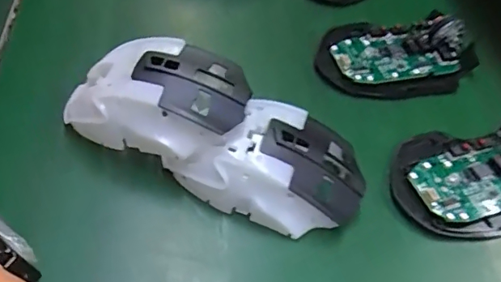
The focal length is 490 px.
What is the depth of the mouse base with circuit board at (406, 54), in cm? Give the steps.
Opposite edges: (315, 70), (474, 44)
Real span: about 11.2 cm
Apparent span = sqrt((474 - 315)^2 + (70 - 44)^2) = 161 px
Depth = focal length * real span / apparent span = 490 * 11.2 / 161 = 34.1 cm
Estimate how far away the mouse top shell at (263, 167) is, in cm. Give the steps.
Opposite edges: (164, 156), (344, 224)
Real span: about 10.8 cm
Apparent span = sqrt((344 - 164)^2 + (224 - 156)^2) = 192 px
Depth = focal length * real span / apparent span = 490 * 10.8 / 192 = 27.6 cm
